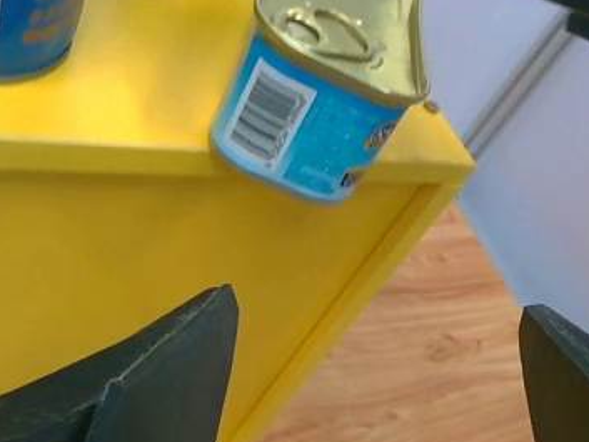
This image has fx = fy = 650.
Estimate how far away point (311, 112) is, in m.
0.18
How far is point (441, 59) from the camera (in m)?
0.82
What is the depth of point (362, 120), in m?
0.19
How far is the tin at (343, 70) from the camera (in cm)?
17.8
